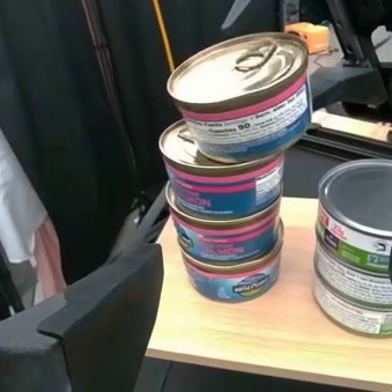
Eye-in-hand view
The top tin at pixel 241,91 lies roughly 12.2 centimeters from the fingertips.
